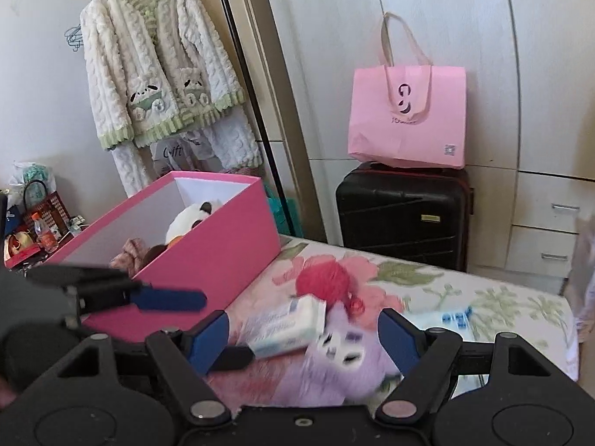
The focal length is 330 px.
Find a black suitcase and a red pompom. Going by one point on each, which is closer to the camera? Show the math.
Black suitcase: pixel (412, 215), depth: about 77.5 cm
Red pompom: pixel (327, 280), depth: about 31.8 cm
Depths: 31.8 < 77.5
Closer to the camera: red pompom
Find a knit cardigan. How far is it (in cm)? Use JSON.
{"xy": [160, 74], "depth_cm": 91.4}
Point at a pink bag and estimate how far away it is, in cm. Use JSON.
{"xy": [407, 111], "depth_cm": 73.5}
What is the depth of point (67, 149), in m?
1.224
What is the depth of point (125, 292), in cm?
19.6
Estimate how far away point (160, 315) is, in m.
0.291
